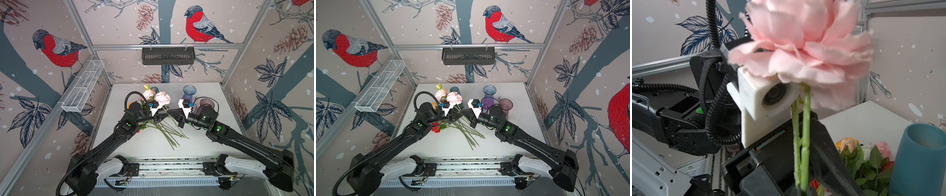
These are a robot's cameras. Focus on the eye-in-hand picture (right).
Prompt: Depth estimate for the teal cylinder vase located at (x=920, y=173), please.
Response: 27.6 cm

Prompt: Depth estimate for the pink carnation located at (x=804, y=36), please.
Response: 6.7 cm

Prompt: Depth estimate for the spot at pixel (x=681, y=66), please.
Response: 56.1 cm

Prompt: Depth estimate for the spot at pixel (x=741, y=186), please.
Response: 12.2 cm

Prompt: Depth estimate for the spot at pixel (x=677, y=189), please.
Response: 35.1 cm

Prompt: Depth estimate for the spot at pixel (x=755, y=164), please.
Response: 13.2 cm

